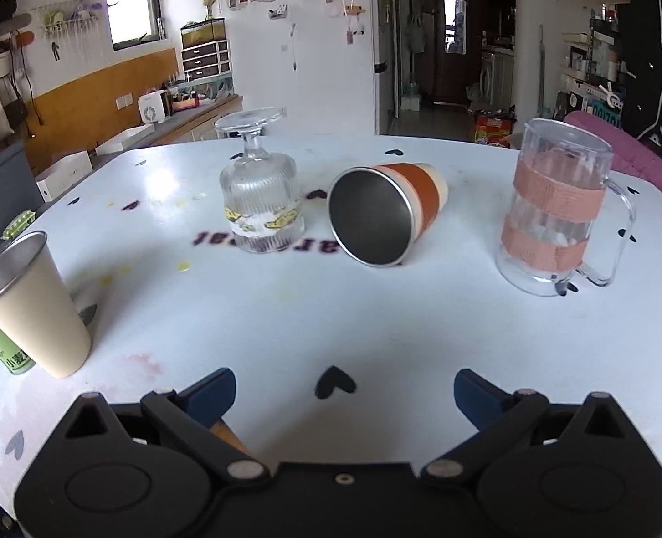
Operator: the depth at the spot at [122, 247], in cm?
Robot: 35.2 centimeters.
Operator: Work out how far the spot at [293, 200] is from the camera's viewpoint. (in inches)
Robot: 11.8 inches.
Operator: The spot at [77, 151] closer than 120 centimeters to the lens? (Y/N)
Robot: N.
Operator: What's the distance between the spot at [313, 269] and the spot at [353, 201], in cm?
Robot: 6.6 centimeters.
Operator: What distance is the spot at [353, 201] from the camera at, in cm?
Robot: 26.9 centimeters.
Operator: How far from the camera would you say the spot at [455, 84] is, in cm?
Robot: 360.9 centimeters.
